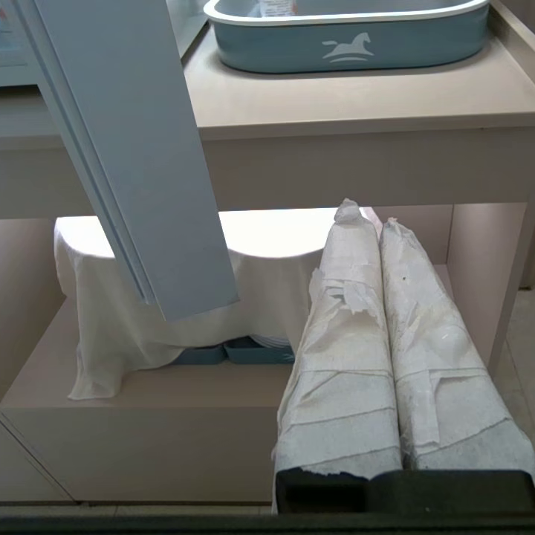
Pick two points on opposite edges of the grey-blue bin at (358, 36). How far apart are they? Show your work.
Real span ≈ 31.4 cm
Endpoints: (216, 36), (487, 36)
Apparent span = 487 − 216 = 271 px
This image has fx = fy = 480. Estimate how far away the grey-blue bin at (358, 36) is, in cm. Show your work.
Depth = focal length × real span / apparent span = 480 × 31.4 / 271 = 55.6 cm
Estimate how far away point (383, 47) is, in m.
0.534
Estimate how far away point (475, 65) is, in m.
0.542
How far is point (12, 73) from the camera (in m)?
0.527
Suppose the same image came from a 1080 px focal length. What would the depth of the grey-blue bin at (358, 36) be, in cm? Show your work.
Depth = focal length × real span / apparent span = 1080 × 31.4 / 271 = 125.1 cm
